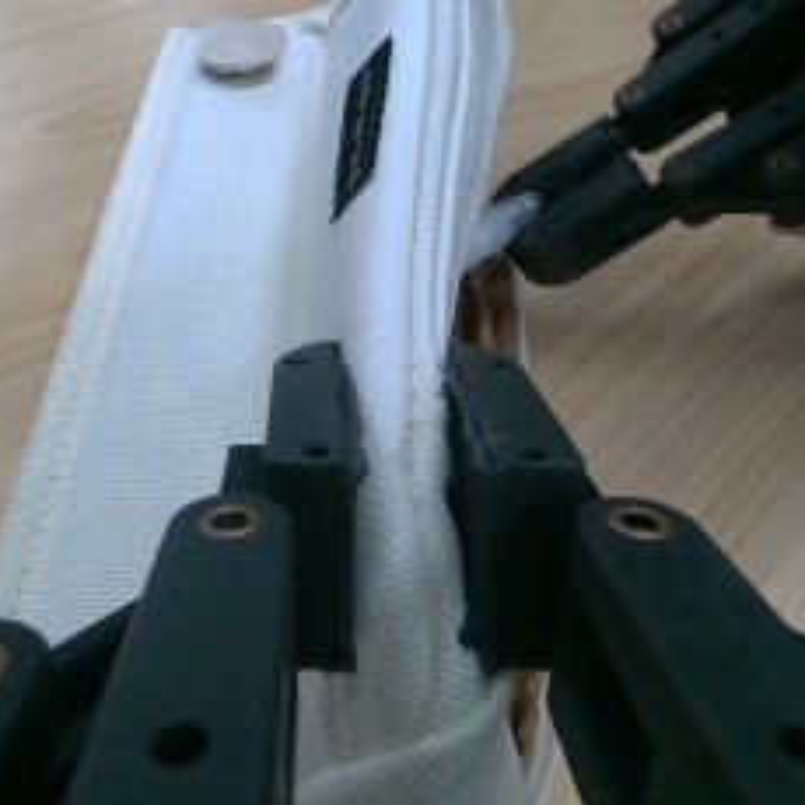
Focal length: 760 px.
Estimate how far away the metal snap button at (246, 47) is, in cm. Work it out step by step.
Actual span ≈ 2.6 cm
Endpoints: (201, 47), (281, 47)
Span in the image = 281 - 201 = 80 px
Depth = focal length · actual span / span in the image = 760 · 2.6 / 80 = 24.7 cm
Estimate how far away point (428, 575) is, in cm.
9.2
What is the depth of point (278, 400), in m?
0.098
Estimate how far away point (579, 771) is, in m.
0.077
